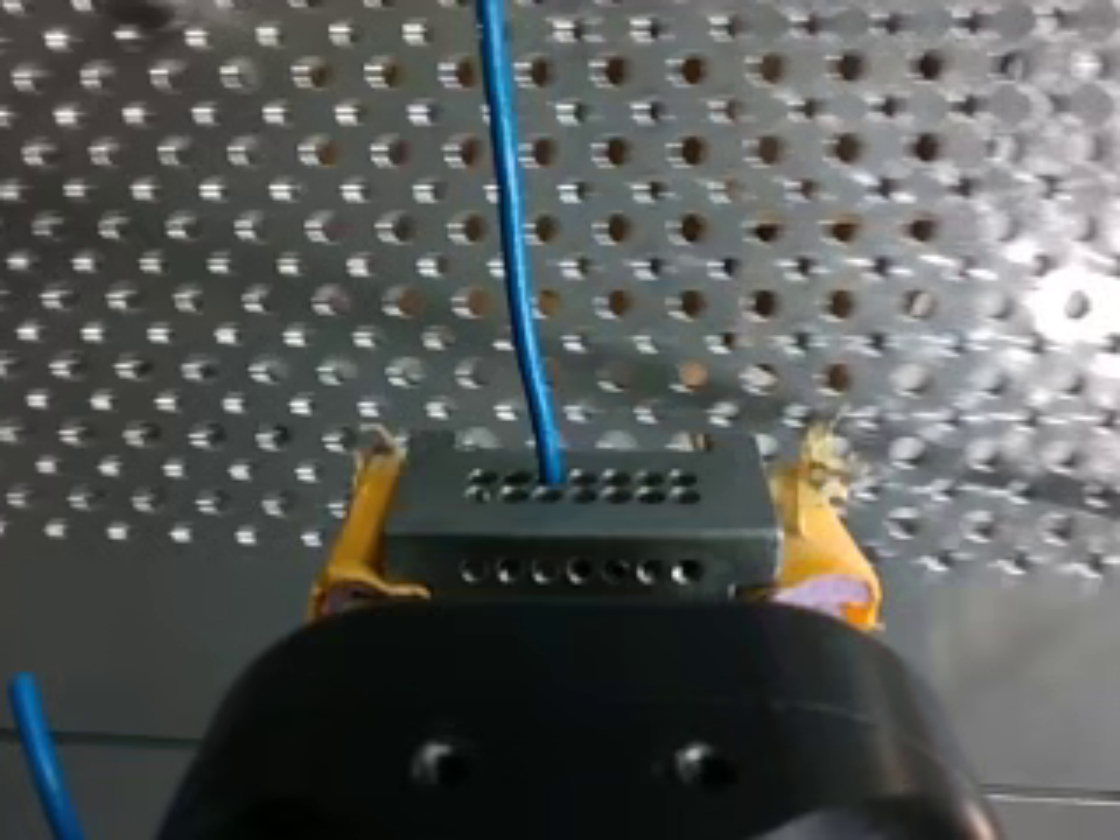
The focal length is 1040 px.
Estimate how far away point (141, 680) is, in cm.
32.8
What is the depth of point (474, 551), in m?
0.114
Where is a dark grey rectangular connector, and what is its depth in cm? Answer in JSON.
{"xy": [656, 523], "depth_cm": 11.3}
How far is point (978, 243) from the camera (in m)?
0.274
